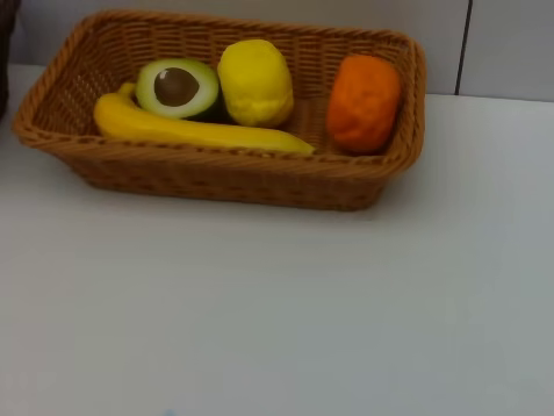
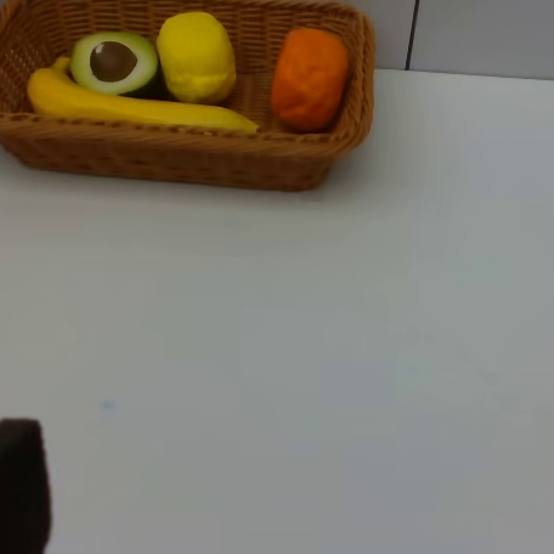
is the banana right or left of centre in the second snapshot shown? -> left
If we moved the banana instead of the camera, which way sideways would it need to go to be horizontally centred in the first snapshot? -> right
